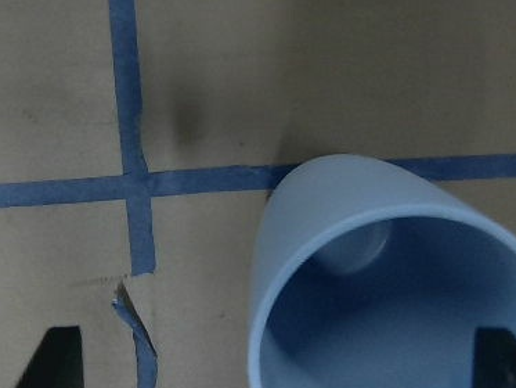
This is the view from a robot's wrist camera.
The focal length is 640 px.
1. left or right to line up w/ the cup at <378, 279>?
right
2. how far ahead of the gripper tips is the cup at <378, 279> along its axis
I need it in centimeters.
9.3 centimetres
